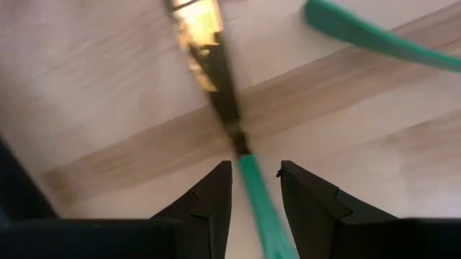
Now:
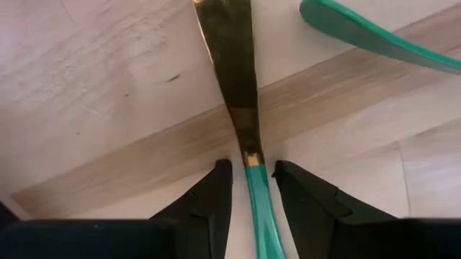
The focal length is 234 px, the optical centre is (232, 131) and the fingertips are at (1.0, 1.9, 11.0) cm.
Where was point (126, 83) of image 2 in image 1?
[154, 71]
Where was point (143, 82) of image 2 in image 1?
[168, 73]
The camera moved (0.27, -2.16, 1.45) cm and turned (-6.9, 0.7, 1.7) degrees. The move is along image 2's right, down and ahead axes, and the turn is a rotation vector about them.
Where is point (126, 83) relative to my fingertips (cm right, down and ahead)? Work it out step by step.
Match in image 1: (154, 71)
Lens distortion: small
With the camera's turn undone = (154, 71) rotated by (6.9, -0.7, -1.7) degrees = (145, 42)
Disparity in y = 42 - 83 = -41 px
Pixels from centre = 42 - 131 = -89 px
Depth = (focal length · move down - pixels from centre · move ahead) / disparity = (234 · (-2.16) - (-89) · 1.45) / (-41) = (-505.44 - (-129.05)) / (-41) = -376.39 / (-41) = 9.2 cm
Right of the camera = (x - centre x) · depth / focal length = (126 - 232) · 9.2 / 234 = -4.2 cm
Down from the camera = (y - centre y) · depth / focal length = (83 - 131) · 9.2 / 234 = -1.9 cm
From the fingertips = (right, down, depth) - fingertips = (-4.2, -1.9, 9.2) - (1.0, 1.9, 11.0) = (-5.2, -3.8, -1.8) cm
Between the fingers? no
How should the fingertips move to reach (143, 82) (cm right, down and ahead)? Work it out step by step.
Match in image 1: (168, 73)
Lens distortion: small
With the camera's turn undone = (168, 73) rotated by (6.9, -0.7, -1.7) degrees = (160, 44)
Disparity in y = 44 - 82 = -38 px
Pixels from centre = 44 - 131 = -87 px
Depth = (focal length · move down - pixels from centre · move ahead) / disparity = (234 · (-2.16) - (-87) · 1.45) / (-38) = (-505.44 - (-126.15)) / (-38) = -379.29 / (-38) = 10.0 cm
Right of the camera = (x - centre x) · depth / focal length = (143 - 232) · 10.0 / 234 = -3.8 cm
Down from the camera = (y - centre y) · depth / focal length = (82 - 131) · 10.0 / 234 = -2.1 cm
From the fingertips = (right, down, depth) - fingertips = (-3.8, -2.1, 10.0) - (1.0, 1.9, 11.0) = (-4.8, -4.0, -1.0) cm
Between the fingers? no
